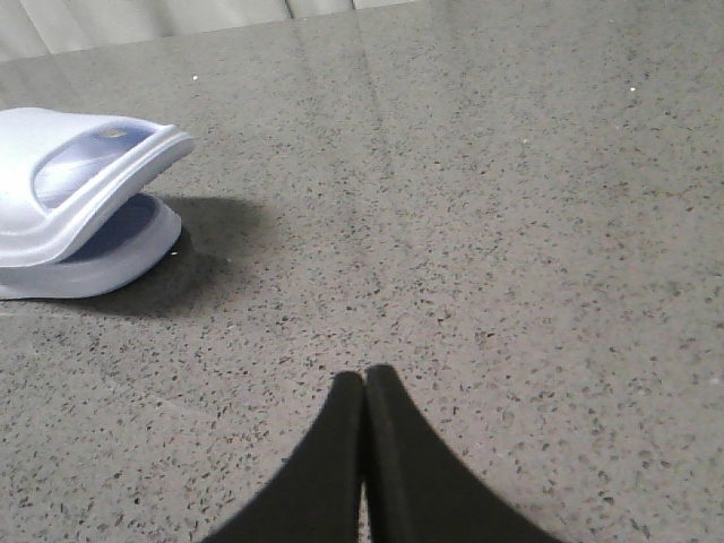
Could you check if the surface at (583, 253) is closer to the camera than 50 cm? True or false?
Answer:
true
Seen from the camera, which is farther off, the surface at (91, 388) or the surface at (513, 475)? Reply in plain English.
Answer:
It would be the surface at (91, 388).
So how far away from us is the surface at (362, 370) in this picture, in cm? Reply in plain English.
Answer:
The depth is 22.9 cm.
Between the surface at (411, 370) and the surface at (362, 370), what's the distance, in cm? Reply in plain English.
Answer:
Just about 2.1 cm.
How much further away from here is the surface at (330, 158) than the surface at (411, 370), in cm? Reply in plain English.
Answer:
Looks like 13.9 cm.
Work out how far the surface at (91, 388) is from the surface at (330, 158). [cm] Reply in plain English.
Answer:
Looks like 19.3 cm.
